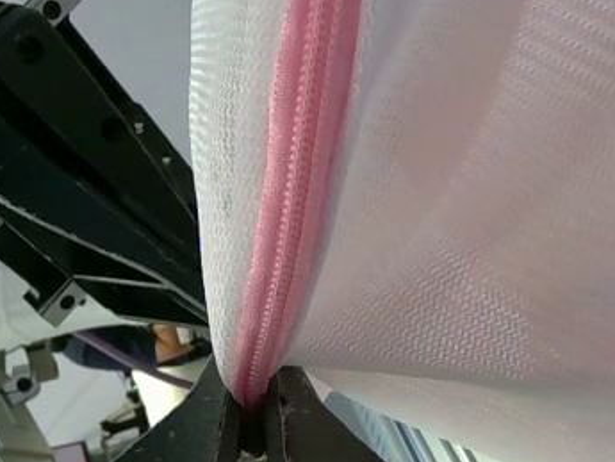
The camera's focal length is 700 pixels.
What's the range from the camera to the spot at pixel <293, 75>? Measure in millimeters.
107 mm
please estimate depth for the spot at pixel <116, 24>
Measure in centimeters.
74.3 cm
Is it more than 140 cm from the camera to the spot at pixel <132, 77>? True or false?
False
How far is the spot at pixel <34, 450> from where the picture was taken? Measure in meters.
1.067 m
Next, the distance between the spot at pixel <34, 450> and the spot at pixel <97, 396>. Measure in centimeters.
211.4 cm
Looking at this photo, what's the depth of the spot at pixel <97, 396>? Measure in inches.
121.2 in
